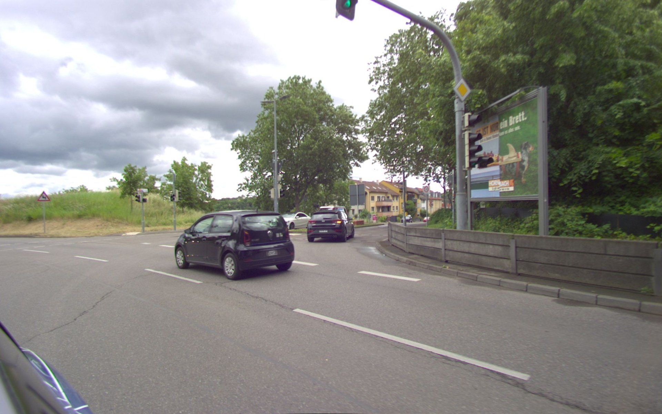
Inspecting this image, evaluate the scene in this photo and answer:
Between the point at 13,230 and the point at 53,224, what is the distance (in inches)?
135

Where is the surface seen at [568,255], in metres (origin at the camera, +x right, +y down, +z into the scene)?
(4.13, 0.82, 5.85)

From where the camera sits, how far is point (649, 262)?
199 inches

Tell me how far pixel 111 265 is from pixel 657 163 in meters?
15.2

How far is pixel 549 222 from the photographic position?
878 centimetres

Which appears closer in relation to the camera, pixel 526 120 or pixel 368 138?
pixel 526 120

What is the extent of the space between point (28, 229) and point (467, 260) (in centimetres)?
3568

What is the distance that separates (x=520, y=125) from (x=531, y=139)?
697mm

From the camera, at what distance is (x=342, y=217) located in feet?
52.8

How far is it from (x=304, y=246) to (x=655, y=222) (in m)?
7.84

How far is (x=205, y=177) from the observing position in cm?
5097

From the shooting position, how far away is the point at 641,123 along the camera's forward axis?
10188 mm

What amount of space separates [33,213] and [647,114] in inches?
1617

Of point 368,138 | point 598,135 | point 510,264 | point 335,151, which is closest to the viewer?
point 510,264

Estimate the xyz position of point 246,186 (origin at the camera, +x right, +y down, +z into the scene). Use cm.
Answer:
(-960, -224, 4153)

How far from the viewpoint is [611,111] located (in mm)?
9647

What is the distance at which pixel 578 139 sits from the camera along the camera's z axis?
10.5m

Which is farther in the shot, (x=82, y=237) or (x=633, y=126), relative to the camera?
(x=82, y=237)

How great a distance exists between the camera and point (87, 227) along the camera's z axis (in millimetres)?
27915

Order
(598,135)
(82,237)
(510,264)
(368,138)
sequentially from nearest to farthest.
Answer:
(510,264) → (598,135) → (82,237) → (368,138)

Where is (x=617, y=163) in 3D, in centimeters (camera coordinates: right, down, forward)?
(786, -110, 928)

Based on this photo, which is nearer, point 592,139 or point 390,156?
point 592,139

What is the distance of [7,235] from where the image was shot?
25.7 metres
